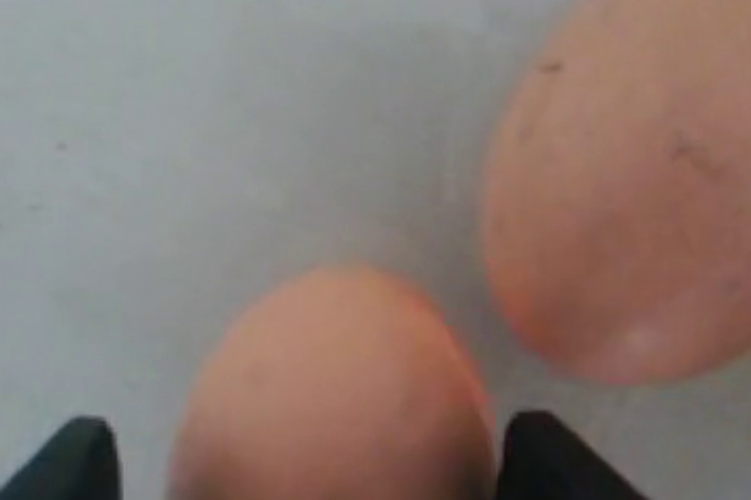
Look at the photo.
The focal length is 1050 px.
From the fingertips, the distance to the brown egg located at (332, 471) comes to 0.9 centimetres.
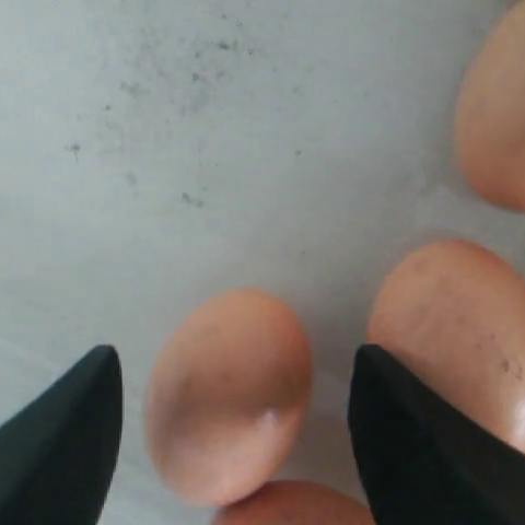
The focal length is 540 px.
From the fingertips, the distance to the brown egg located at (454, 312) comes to 4.9 centimetres.
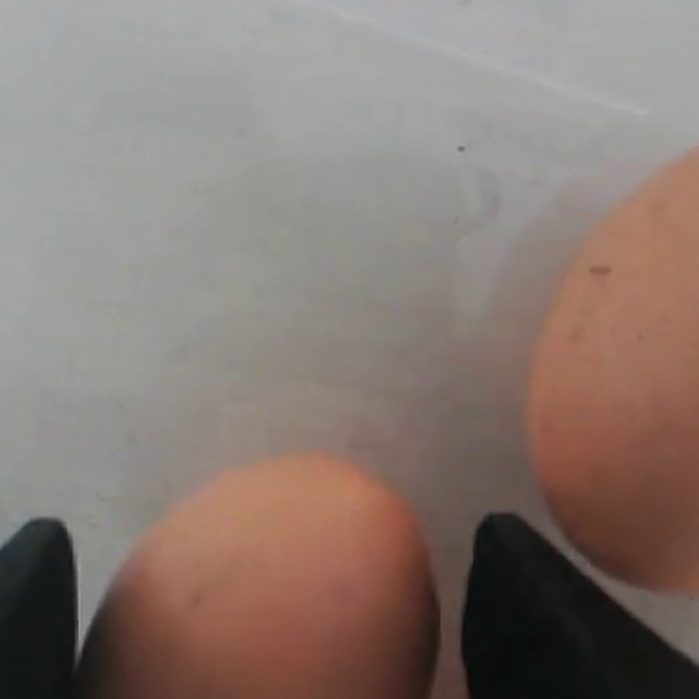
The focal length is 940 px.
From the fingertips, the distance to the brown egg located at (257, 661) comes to 2.1 centimetres.
